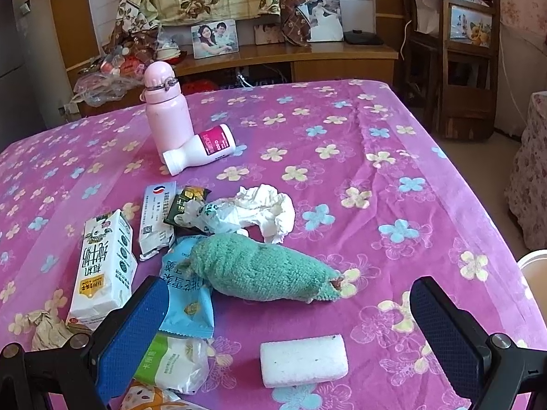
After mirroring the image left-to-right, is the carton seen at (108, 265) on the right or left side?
Right
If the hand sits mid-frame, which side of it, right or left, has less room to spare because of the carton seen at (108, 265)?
Left
